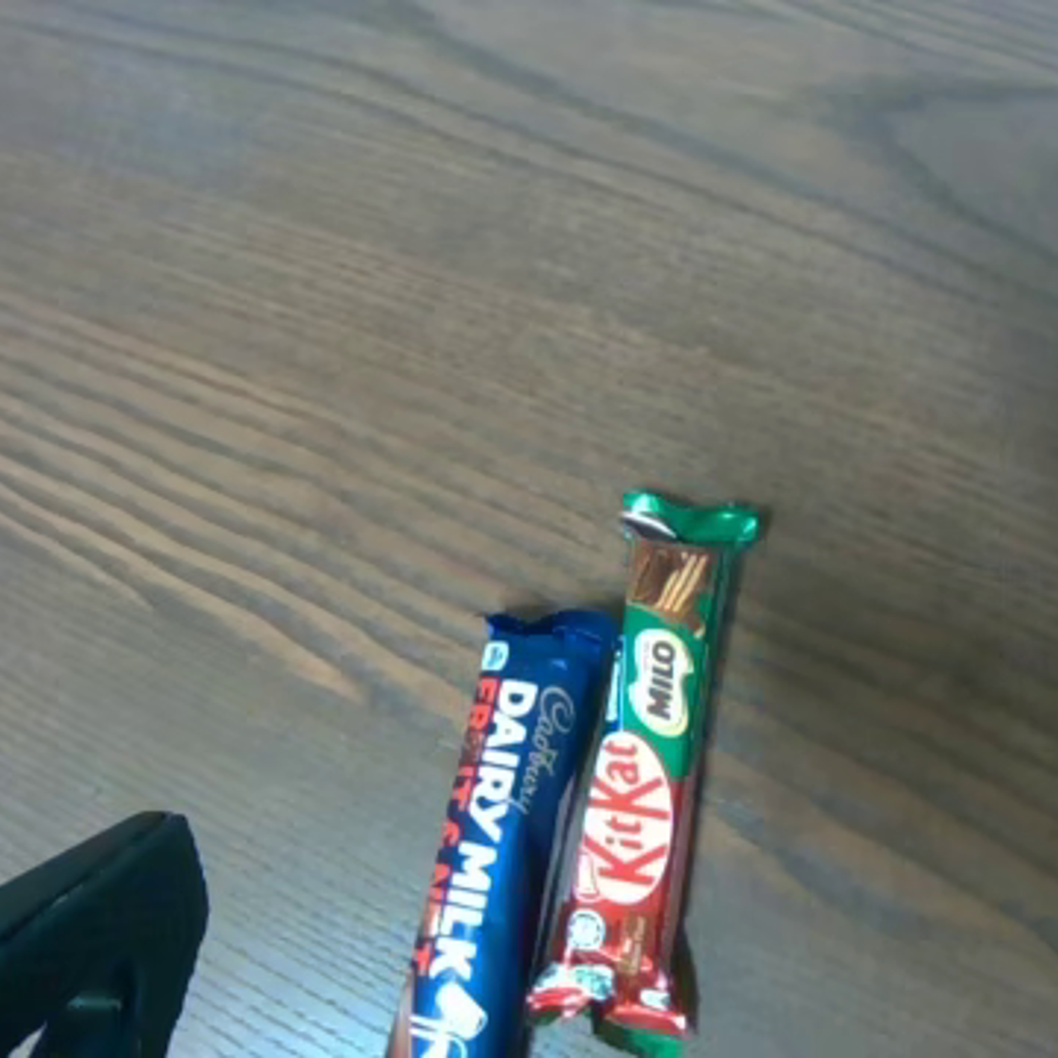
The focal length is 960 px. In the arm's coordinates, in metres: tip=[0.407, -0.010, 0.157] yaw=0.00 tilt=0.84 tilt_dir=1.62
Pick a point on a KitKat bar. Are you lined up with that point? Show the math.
KitKat bar: pixel (606, 974)
Spot straight below the gripper: (656, 897)
Gap right in the picture ≈ -0.012 m
Gap up in the picture ≈ -0.017 m
Picture right, in the arm's axes = (cos(yaw), sin(yaw)) = (cos(0.00), sin(0.00)) = (1.000, 0.000)
Picture up, in the arm's axes = (-sin(yaw), cos(yaw)) = (0.000, 1.000)
Move = gap right × picture right + gap up × picture up = -0.012 × (1.000, 0.000) + (-0.017) × (0.000, 1.000) = (-0.012, -0.017) m
New position = tip + move = (0.407, -0.010) + (-0.012, -0.017) = (0.395, -0.027) m
Length of the move = √((-0.012)² + (-0.017)²) = 0.021 m
Lined up (within 0.02 m)? 0.021 ≥ 0.02, so no
